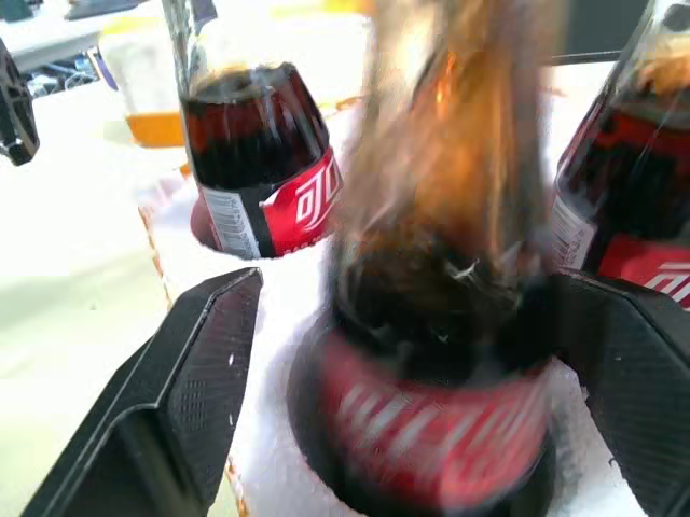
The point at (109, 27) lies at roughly 35.4 centimetres from the camera.
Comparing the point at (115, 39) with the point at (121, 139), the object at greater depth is the point at (121, 139).
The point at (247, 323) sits 8.7 centimetres from the camera.
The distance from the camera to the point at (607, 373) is 7.3 centimetres.
